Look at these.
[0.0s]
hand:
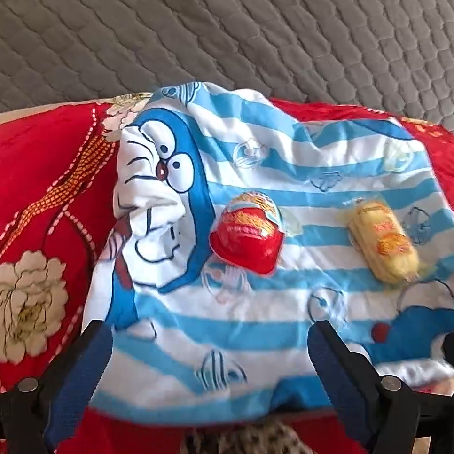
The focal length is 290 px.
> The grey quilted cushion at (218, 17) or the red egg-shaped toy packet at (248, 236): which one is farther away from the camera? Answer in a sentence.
Of the two, the grey quilted cushion at (218, 17) and the red egg-shaped toy packet at (248, 236), the farther is the grey quilted cushion.
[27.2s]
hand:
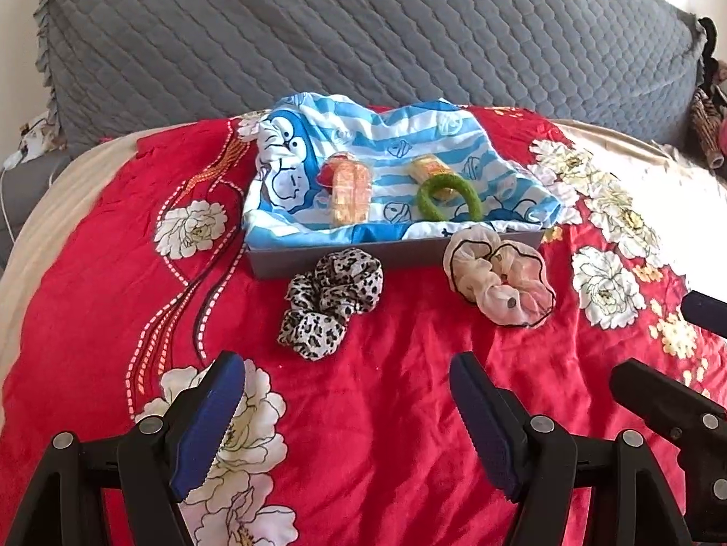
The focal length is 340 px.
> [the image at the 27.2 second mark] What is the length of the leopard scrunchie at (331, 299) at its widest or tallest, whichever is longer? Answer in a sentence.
End to end, the leopard scrunchie at (331, 299) spans about 0.098m.
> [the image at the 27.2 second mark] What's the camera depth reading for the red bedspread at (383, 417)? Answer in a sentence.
The camera is separated from the red bedspread at (383, 417) by 0.228m.
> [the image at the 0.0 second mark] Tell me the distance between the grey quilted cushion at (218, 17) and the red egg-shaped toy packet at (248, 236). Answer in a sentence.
From the grey quilted cushion at (218, 17) to the red egg-shaped toy packet at (248, 236) it is 0.382m.
